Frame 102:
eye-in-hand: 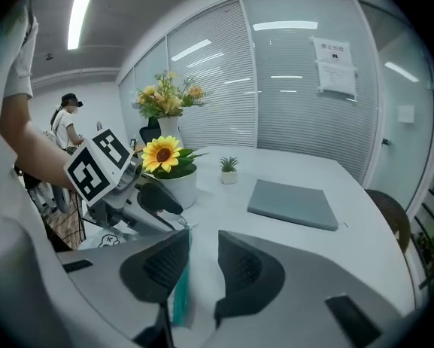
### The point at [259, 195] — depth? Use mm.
292

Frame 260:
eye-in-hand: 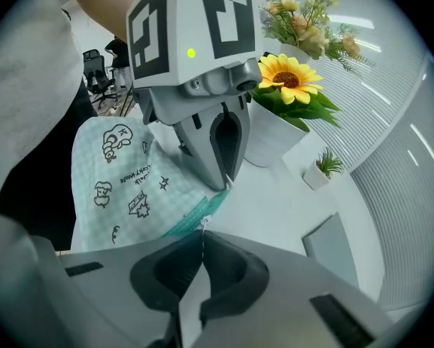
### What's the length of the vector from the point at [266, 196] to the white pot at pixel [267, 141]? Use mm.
84

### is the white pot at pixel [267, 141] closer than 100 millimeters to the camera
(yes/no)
No.

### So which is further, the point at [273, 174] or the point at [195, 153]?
point at [273, 174]

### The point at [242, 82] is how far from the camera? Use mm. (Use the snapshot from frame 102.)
832

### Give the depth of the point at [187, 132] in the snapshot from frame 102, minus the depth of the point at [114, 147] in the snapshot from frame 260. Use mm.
1232

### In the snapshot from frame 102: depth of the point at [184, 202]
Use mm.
265

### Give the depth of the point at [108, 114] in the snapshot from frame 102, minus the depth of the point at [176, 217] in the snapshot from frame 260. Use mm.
1531

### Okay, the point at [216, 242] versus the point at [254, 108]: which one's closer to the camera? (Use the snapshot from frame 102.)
point at [216, 242]

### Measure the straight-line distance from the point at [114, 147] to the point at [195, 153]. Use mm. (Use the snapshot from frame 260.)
86

